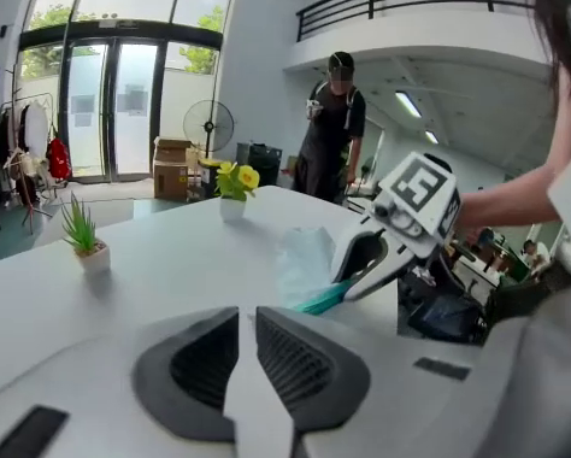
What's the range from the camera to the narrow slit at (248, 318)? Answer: The narrow slit at (248, 318) appears at a camera distance of 23.5 cm.
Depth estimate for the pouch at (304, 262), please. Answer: The pouch at (304, 262) appears at a camera distance of 38.6 cm.
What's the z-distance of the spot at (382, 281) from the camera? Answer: Seen from the camera, the spot at (382, 281) lies at a depth of 20.9 cm.
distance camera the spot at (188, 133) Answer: Relative to the camera, the spot at (188, 133) sits at a depth of 234.3 cm.
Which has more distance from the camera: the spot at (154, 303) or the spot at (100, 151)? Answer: Of the spot at (100, 151) and the spot at (154, 303), the one sitting further away is the spot at (100, 151).
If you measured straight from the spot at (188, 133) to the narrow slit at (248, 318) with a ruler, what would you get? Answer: The direct distance between the spot at (188, 133) and the narrow slit at (248, 318) works out to 303.0 cm.
